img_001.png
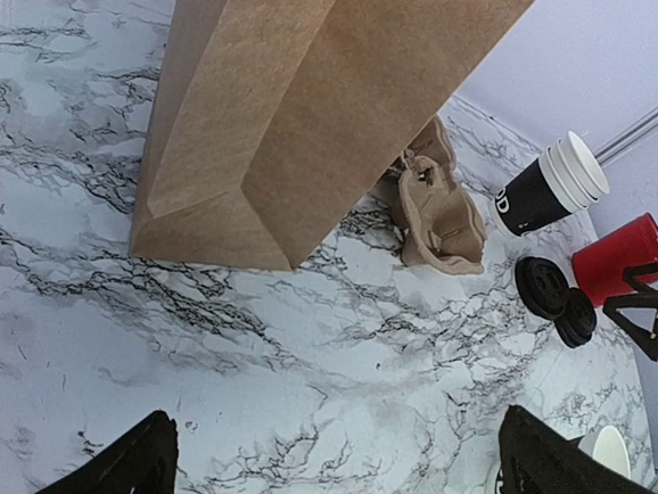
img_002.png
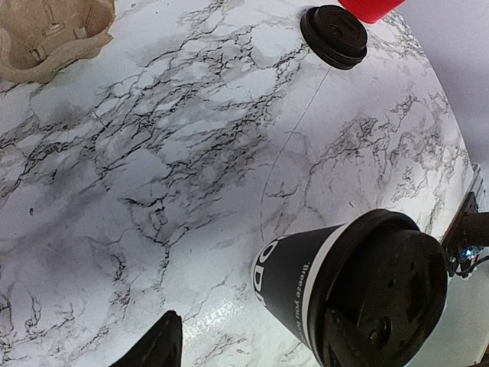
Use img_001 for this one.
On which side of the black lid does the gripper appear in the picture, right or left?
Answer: left
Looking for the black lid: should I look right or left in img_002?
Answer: right
